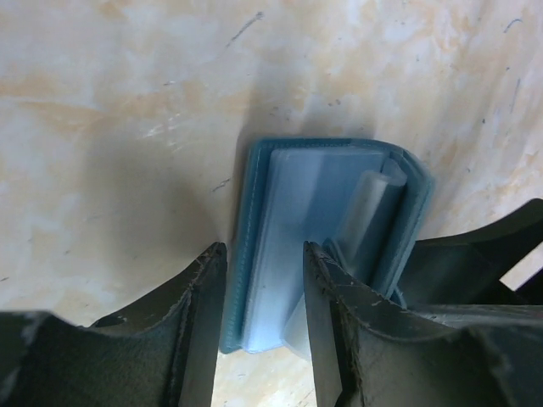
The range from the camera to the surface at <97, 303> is 13 centimeters.
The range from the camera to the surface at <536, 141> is 31 centimeters.
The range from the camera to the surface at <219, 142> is 13 centimeters.
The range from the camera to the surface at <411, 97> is 19 centimeters.
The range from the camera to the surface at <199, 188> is 14 centimeters.
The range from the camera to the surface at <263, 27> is 13 centimeters.
